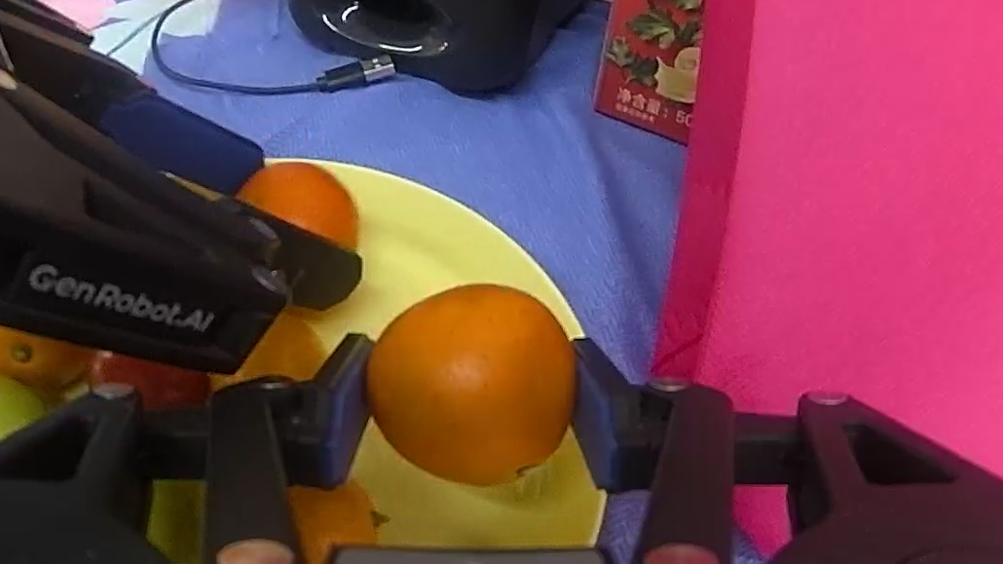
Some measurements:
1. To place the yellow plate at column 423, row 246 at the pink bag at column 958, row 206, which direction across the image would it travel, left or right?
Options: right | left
right
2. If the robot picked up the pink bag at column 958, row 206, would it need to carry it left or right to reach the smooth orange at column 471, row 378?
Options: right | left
left
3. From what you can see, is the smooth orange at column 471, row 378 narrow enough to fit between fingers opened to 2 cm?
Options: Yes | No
No
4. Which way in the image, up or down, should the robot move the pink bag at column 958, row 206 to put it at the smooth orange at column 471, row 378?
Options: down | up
down
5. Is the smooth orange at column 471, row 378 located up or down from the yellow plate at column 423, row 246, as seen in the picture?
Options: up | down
down
